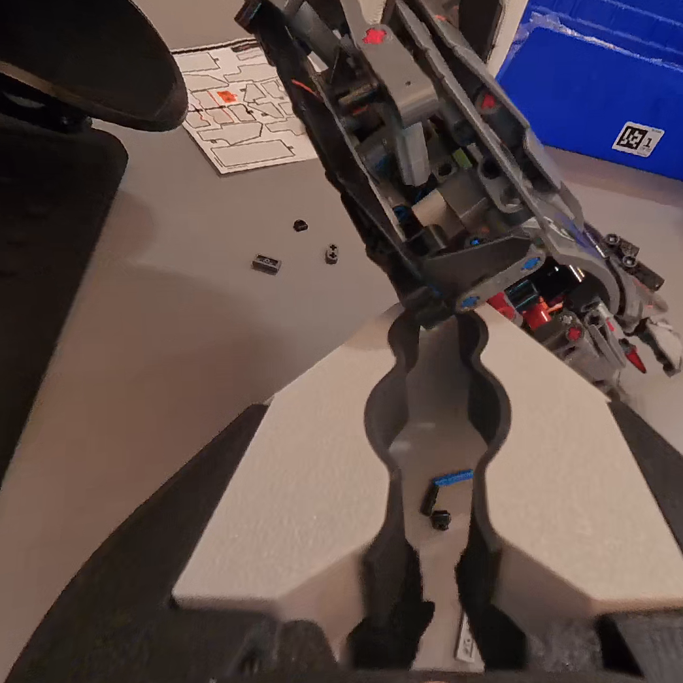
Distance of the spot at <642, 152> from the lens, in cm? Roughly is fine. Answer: The depth is 48 centimetres.
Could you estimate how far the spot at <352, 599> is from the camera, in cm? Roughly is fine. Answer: I'd estimate 7 centimetres.
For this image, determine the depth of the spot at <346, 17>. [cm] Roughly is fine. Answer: I'd say 12 centimetres.
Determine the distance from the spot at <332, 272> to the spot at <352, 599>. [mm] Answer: Approximately 298 millimetres.
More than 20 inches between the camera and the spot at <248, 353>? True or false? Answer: False
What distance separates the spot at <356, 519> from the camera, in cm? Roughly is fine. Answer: Estimated at 7 centimetres.
